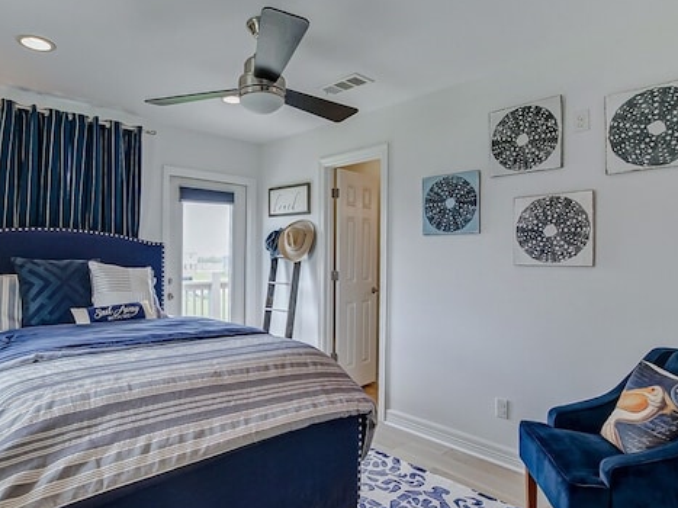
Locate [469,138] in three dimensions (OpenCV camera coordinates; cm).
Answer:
(87, -78, 310)

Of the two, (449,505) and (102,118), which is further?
(102,118)

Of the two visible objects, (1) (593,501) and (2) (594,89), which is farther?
(2) (594,89)

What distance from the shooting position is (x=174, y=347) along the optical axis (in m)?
1.96

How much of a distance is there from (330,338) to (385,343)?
669mm

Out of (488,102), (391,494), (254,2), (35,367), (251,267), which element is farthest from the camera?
(251,267)

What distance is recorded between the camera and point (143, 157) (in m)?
3.72

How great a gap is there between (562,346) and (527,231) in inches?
27.3

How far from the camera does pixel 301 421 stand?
1.84 metres

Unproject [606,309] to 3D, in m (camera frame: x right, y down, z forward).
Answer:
(1.42, 0.30, 2.56)

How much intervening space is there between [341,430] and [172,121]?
9.92 ft

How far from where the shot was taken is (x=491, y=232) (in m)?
3.00

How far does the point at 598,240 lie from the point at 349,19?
70.3 inches

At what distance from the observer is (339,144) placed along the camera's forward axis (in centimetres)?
390

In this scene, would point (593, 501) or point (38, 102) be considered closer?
point (593, 501)

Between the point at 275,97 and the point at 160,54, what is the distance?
92cm

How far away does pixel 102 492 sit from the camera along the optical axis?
4.09 ft

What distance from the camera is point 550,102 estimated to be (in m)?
2.73

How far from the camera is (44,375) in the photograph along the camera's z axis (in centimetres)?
145

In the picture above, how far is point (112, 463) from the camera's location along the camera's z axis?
1.29 metres

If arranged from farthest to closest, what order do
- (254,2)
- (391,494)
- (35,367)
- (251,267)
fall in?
1. (251,267)
2. (391,494)
3. (254,2)
4. (35,367)

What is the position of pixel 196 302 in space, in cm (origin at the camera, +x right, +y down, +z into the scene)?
(-139, 47, 414)

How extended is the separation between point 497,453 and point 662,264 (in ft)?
4.78
